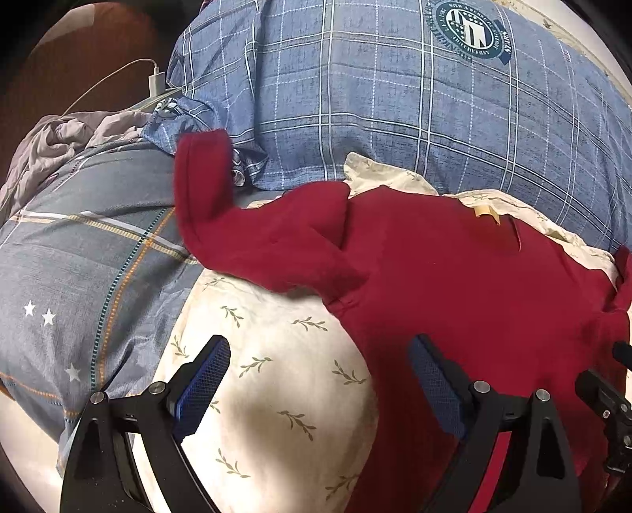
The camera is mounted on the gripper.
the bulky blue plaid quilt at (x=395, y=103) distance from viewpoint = 34.2 cm
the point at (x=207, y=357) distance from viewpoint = 9.0 cm
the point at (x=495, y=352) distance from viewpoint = 14.4 cm
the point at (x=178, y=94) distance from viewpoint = 37.5 cm
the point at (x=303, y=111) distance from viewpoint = 40.3 cm
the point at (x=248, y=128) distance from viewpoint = 39.4 cm
